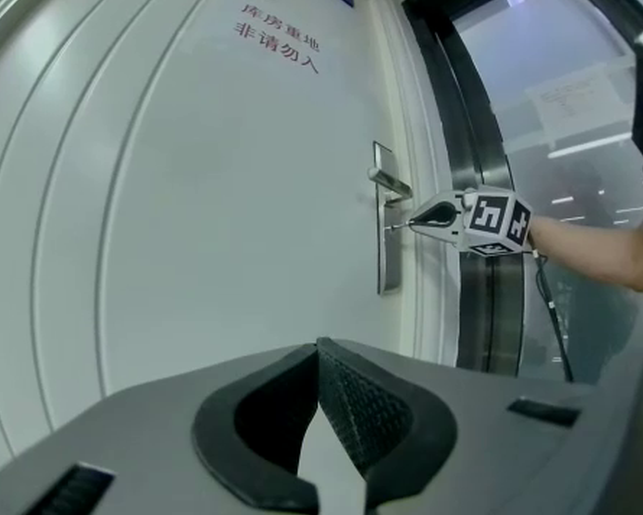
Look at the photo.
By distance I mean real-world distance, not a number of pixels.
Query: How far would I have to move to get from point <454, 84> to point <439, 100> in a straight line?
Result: 112 millimeters.
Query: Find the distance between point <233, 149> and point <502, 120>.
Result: 981 millimeters.
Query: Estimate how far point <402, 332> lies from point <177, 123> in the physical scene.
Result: 553 millimeters.
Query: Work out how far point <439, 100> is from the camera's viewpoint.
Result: 697 millimeters.
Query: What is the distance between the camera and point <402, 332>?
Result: 462 millimeters.
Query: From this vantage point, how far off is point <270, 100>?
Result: 295 millimeters.
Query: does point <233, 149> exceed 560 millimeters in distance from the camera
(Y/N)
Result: N.
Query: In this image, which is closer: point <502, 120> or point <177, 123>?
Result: Point <177, 123>.
